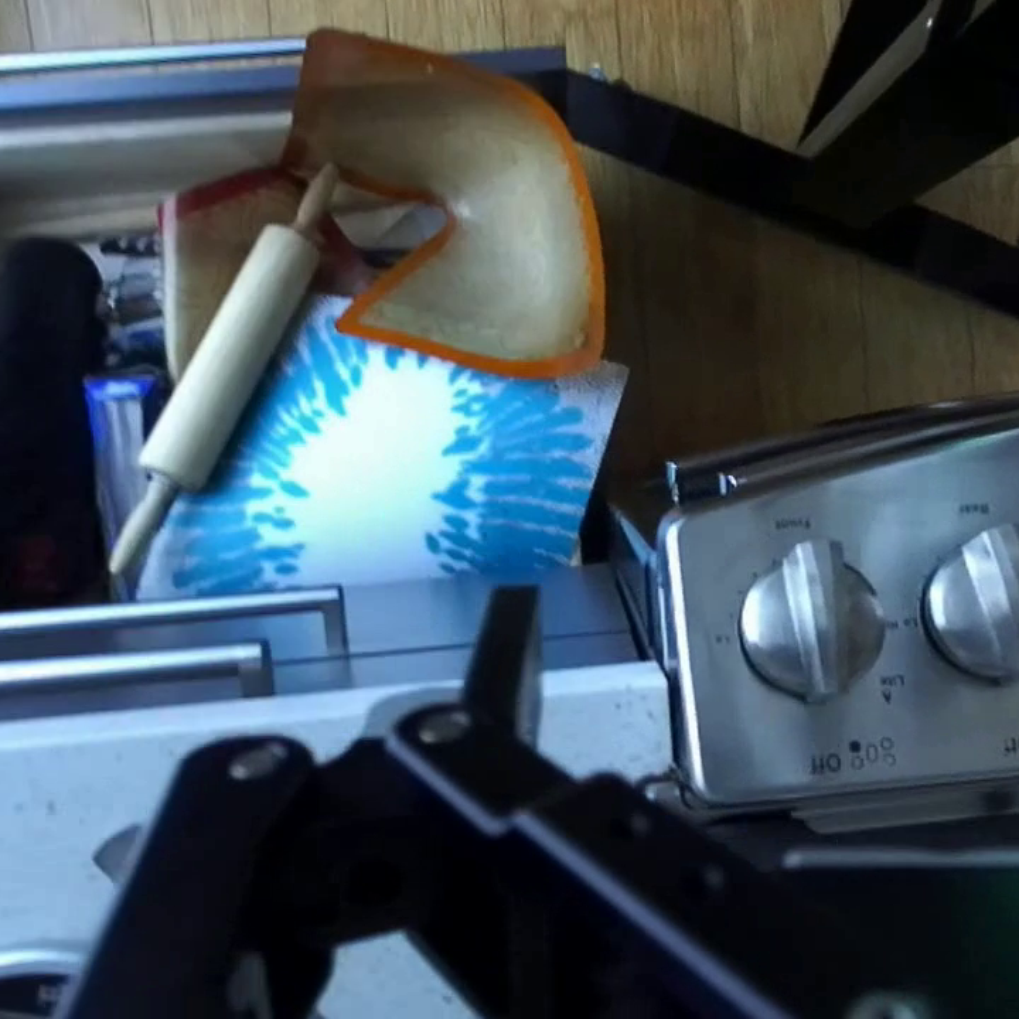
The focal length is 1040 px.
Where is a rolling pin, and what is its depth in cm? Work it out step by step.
Position in the image: (229, 354)
Endpoints: (116, 574), (333, 166)
Span in the image = sqrt((333 - 116)^2 + (574 - 166)^2) = 462 px
True span: about 45.4 cm
Depth = focal length * true span / span in the image = 1040 * 45.4 / 462 = 102.2 cm
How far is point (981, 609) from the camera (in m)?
0.366
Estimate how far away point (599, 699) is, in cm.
39.4
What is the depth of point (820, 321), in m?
1.308
